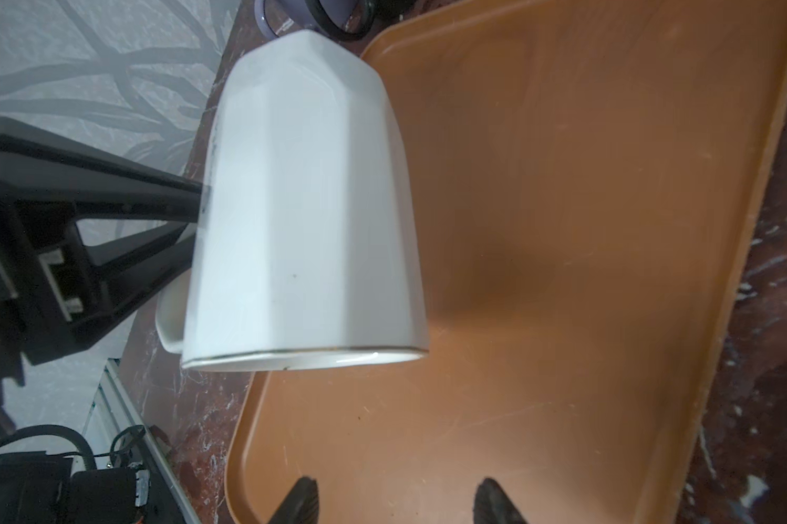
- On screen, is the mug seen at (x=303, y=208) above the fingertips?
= yes
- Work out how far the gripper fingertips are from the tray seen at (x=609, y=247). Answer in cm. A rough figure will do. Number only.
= 14
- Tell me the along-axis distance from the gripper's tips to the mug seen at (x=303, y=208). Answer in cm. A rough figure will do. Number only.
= 4
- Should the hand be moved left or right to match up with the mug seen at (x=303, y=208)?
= left
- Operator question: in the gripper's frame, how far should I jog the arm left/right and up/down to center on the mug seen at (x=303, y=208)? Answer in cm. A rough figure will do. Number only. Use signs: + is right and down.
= (-2, -6)
